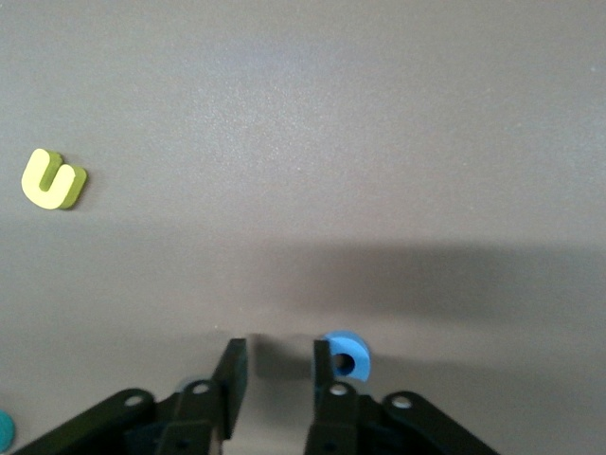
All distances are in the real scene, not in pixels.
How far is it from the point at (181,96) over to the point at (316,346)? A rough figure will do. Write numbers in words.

twelve centimetres

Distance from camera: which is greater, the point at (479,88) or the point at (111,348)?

the point at (111,348)

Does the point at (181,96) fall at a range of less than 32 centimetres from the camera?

yes

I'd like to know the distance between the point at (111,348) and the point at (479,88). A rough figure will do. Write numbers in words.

twenty-one centimetres

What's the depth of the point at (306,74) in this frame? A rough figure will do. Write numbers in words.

sixteen centimetres

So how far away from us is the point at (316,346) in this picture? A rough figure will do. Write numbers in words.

fifteen centimetres

